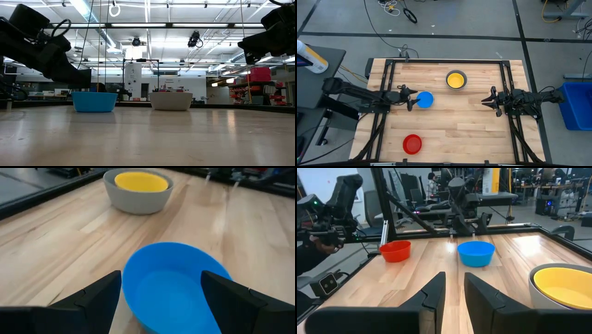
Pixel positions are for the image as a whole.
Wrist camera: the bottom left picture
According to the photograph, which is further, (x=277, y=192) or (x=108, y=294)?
(x=277, y=192)

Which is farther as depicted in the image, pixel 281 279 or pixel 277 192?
pixel 277 192

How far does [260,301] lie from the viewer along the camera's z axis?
6.2cm

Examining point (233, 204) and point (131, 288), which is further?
point (233, 204)

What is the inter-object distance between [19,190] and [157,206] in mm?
2725

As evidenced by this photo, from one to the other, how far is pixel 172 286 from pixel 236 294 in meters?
0.136

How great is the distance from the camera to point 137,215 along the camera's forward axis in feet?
1.083

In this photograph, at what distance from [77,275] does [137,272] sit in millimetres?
82

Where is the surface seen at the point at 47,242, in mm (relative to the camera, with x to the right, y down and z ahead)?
(-164, -16, 240)

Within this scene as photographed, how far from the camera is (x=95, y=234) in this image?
267mm

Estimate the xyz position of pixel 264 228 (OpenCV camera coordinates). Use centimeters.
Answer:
(27.6, -5.6, 35.1)

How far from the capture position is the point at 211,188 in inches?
20.20

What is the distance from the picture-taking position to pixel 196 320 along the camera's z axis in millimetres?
174

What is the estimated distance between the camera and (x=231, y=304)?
0.074 meters

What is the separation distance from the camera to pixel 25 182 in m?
2.330

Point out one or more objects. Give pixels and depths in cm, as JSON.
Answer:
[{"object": "blue bowl", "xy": [177, 285], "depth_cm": 20.6}]

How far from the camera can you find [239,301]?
2.68 inches

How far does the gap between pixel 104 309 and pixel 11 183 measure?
318.8 cm
